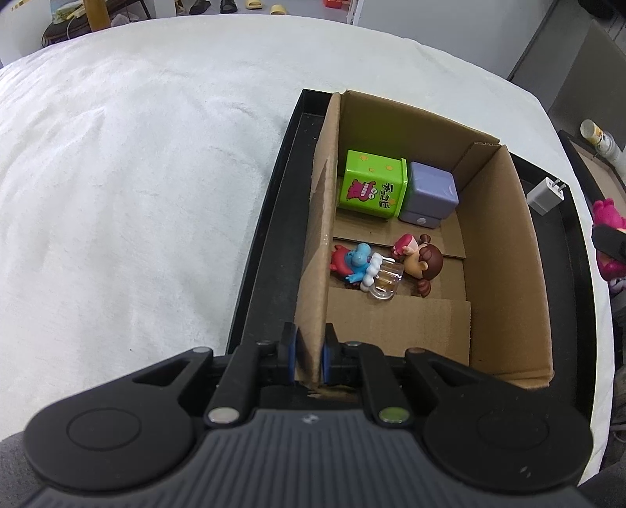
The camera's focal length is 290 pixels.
(1) If my eyes are on the white charger plug and I'm where the camera is, should I glance right or left to spot the lilac cube near column 431, row 198?
Solution: Left.
(2) If one person said the white charger plug is left of the lilac cube near column 431, row 198 and another said the lilac cube near column 431, row 198 is left of the white charger plug, which claim would be right, the first claim or the second claim?
Solution: The second claim.
(3) Suppose another picture is butted against this photo's left edge. Is the cardboard box near column 483, row 314 nearer that shared border than the opposite edge?
Solution: No.
